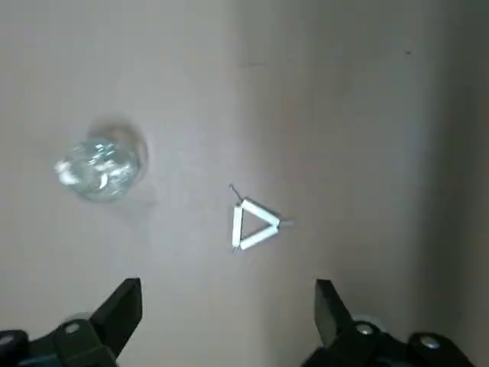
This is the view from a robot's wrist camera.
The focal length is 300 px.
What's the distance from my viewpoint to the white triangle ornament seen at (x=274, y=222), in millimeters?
402 millimeters
